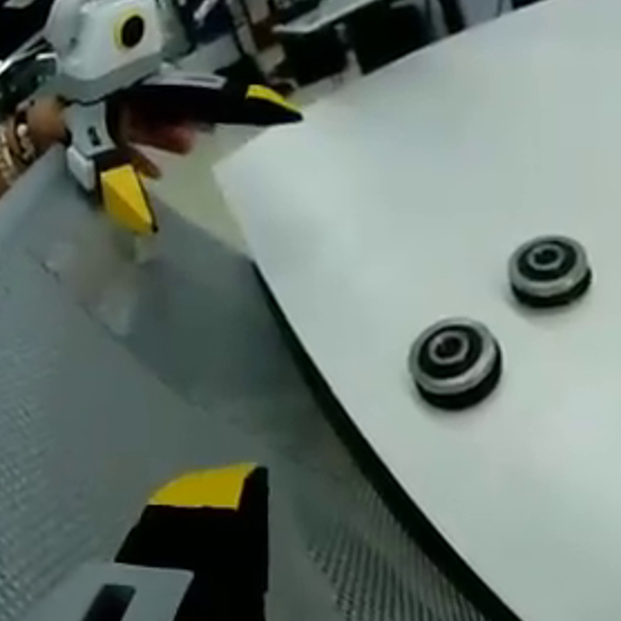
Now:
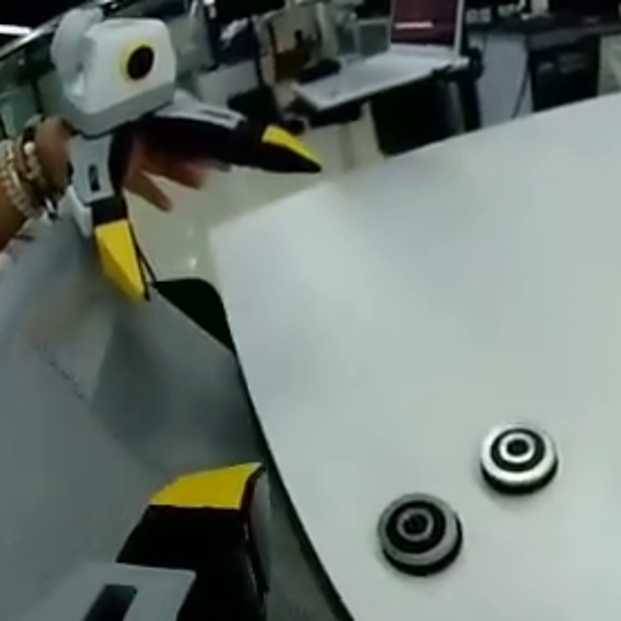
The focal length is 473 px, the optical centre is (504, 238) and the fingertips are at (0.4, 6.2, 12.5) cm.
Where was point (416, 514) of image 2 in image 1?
[449, 338]
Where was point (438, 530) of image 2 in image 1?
[474, 351]
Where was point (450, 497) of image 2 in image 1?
[481, 316]
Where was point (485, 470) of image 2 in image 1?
[514, 284]
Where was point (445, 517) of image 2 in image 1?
[480, 335]
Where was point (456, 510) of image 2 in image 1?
[490, 327]
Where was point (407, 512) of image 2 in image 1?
[439, 337]
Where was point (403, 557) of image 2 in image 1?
[437, 386]
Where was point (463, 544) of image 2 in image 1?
[501, 363]
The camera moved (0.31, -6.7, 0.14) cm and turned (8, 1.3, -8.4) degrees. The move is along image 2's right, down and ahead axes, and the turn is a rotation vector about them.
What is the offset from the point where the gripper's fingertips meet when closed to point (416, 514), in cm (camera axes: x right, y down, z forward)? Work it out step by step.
Same point in image 1: (449, 338)
Lens distortion: too large to triangulate
Estimated depth ~ 20.8 cm
Right of the camera ~ -4.5 cm
Down from the camera ~ 14.0 cm
From the fingertips = (right, down, depth) - fingertips = (-4.5, 14.0, 20.8) - (0.4, 6.2, 12.5) = (-4.9, 7.8, 8.3) cm
Between the fingers? no
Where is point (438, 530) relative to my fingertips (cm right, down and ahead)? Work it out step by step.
Same point in image 1: (474, 351)
Lens distortion: too large to triangulate
Estimated depth ~ 20.2 cm
Right of the camera ~ -3.3 cm
Down from the camera ~ 14.5 cm
From the fingertips = (right, down, depth) - fingertips = (-3.3, 14.5, 20.2) - (0.4, 6.2, 12.5) = (-3.7, 8.3, 7.7) cm
Between the fingers? no
